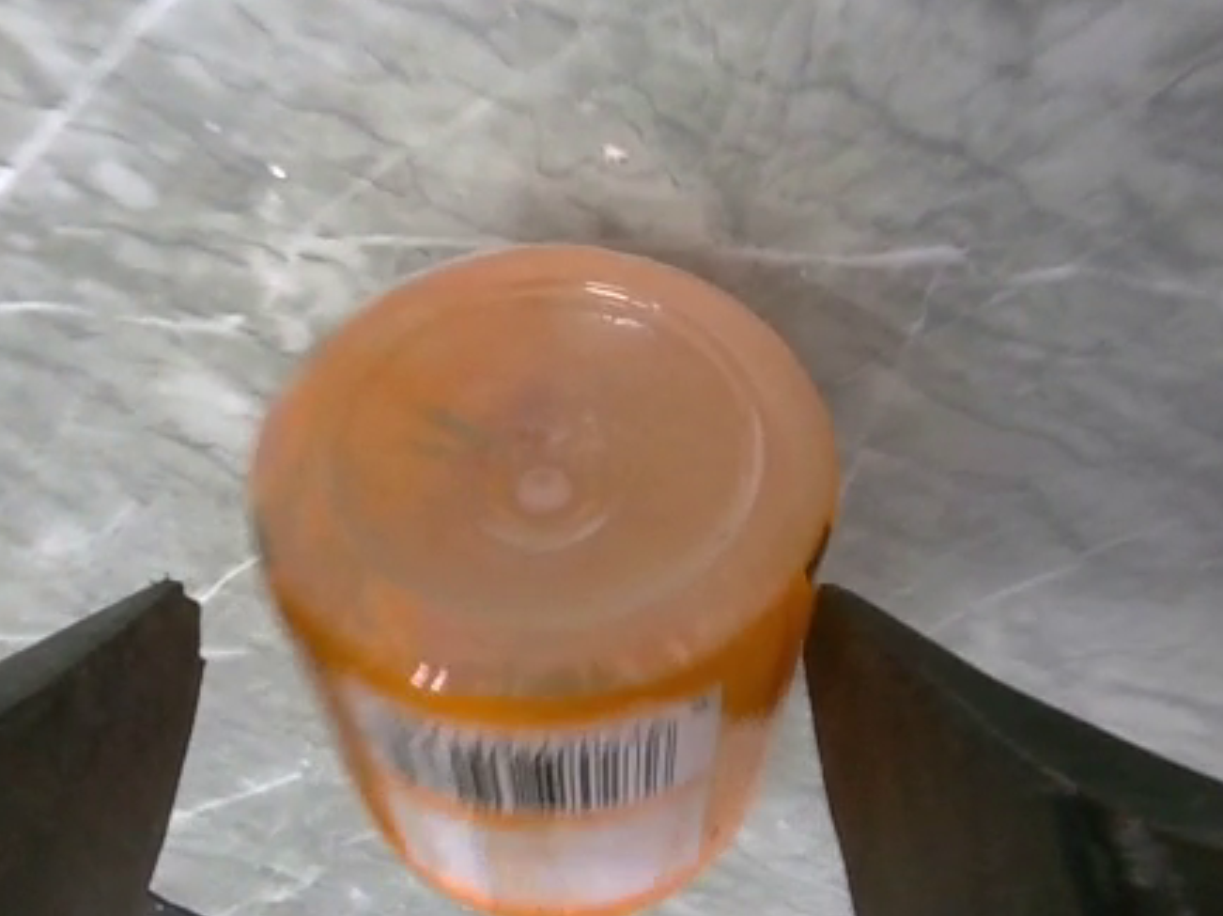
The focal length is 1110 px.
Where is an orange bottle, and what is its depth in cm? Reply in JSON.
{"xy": [548, 483], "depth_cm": 11.6}
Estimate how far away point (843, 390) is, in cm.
15.9
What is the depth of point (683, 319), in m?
0.13
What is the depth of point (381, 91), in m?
0.15
